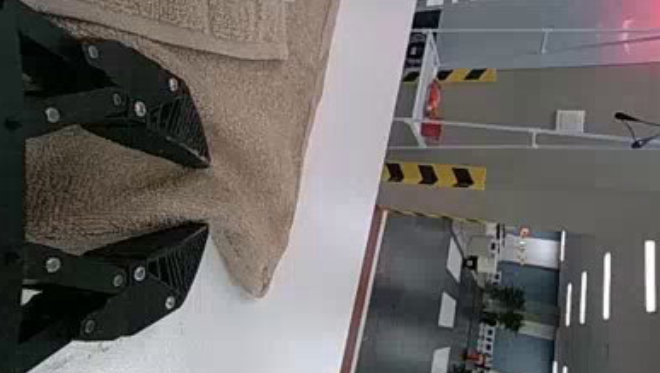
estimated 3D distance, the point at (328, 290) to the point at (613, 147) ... 1.89 meters
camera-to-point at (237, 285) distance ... 0.26 meters
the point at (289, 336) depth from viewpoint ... 0.32 meters
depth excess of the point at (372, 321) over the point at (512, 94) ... 1.02 meters
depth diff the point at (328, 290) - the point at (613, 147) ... -1.32 meters
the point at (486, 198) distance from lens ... 2.12 meters
